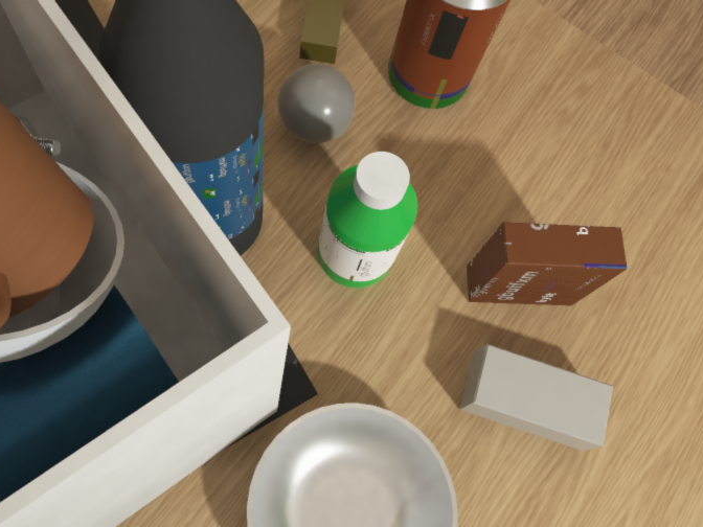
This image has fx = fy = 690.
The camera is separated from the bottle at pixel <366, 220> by 39.8cm.
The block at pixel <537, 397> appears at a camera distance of 44.3cm.
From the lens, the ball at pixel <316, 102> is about 47.3cm away.
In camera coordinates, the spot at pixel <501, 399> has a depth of 43.9cm.
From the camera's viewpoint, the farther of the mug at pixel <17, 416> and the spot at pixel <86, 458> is the mug at pixel <17, 416>.
